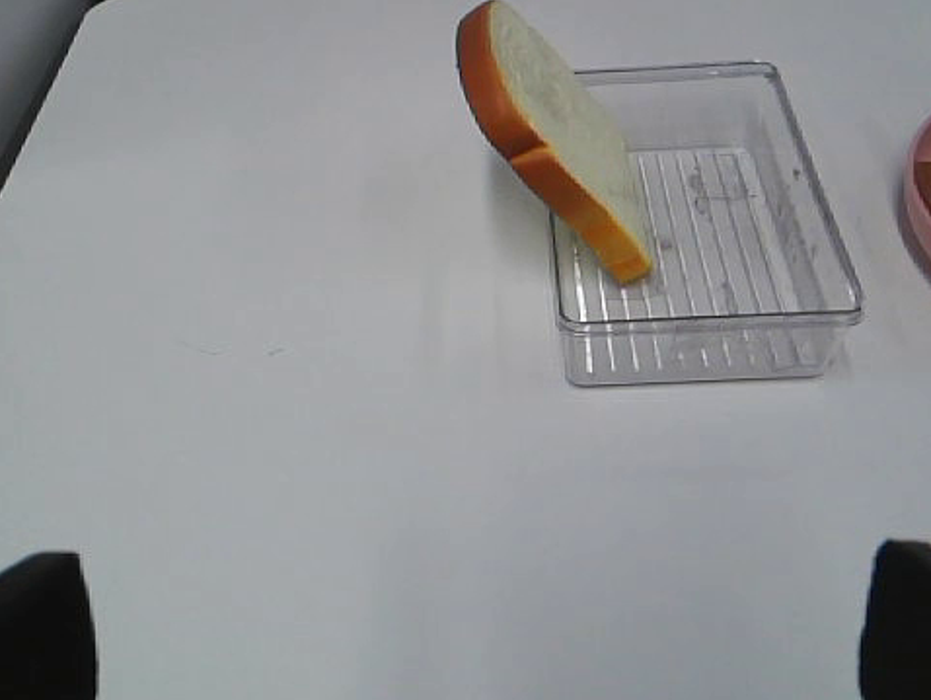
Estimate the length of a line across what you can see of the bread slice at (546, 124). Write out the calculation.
Physical size ≈ 14.1 cm
Opposite edges: (460, 23), (647, 242)
Size in pixels = sqrt((647 - 460)^2 + (242 - 23)^2) = 288 px
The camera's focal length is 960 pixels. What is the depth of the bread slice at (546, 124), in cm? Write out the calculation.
Distance from the camera = focal length * physical size / size in pixels = 960 * 14.1 / 288 = 47.0 cm
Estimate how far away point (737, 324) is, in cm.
41.8
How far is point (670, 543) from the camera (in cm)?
39.9
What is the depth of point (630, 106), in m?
0.548
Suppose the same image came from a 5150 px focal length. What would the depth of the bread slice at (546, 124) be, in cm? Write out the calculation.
Distance from the camera = focal length * physical size / size in pixels = 5150 * 14.1 / 288 = 252.1 cm
